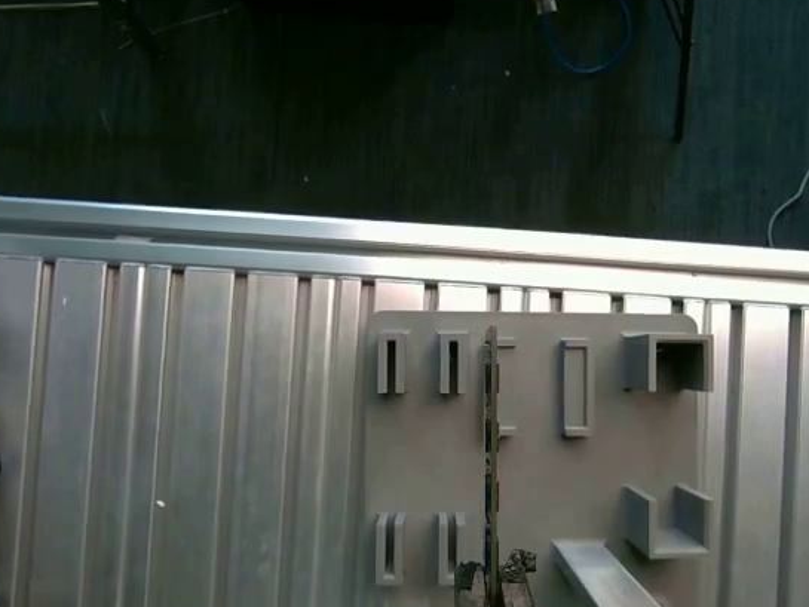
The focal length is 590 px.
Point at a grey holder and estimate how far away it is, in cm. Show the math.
Location: (683, 540)
Endpoints: (624, 522), (708, 522)
Apparent size = 708 − 624 = 84 px
Physical size ≈ 4.8 cm
Distance from the camera = focal length × physical size / apparent size = 590 × 4.8 / 84 = 33.7 cm
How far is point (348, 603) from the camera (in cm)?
36.1
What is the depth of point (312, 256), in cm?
36.6
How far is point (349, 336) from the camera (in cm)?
36.6
